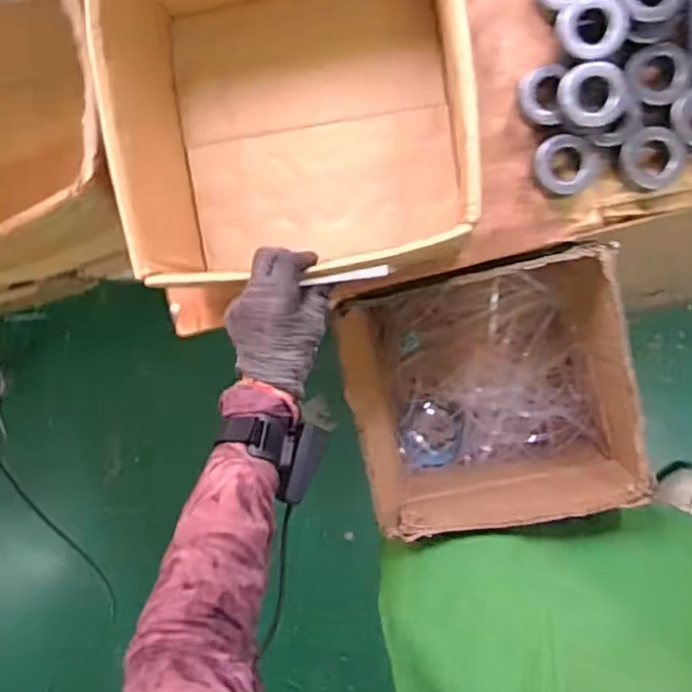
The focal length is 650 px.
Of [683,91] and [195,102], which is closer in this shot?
[683,91]

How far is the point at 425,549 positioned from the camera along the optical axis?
795mm

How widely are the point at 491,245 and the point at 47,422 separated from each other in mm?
1259

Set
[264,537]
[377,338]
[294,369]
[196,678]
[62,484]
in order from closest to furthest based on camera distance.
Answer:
[196,678] → [264,537] → [294,369] → [377,338] → [62,484]

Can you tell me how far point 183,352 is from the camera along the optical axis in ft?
5.28

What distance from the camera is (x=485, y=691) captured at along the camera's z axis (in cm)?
53.7

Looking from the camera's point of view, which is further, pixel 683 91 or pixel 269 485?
pixel 683 91

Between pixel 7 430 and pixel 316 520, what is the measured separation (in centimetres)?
78.6

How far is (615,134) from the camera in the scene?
662 millimetres

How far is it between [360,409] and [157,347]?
93.2 centimetres

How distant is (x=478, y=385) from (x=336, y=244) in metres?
0.35

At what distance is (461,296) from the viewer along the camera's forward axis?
954 mm

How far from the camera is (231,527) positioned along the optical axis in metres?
0.48

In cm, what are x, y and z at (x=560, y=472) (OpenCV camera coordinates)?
(28.4, 16.7, 86.8)

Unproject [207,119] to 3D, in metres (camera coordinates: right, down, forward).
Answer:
(-0.157, -0.256, 0.739)

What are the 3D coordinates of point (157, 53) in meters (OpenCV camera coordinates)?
(-0.206, -0.320, 0.716)

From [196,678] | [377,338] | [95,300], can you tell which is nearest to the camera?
[196,678]

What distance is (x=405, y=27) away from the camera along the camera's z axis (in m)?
0.71

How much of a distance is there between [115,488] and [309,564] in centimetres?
55.1

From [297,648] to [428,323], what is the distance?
0.87 meters

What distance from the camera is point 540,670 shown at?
546 millimetres

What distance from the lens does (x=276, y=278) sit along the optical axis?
1.798 ft

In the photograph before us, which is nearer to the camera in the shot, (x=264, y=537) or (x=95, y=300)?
(x=264, y=537)
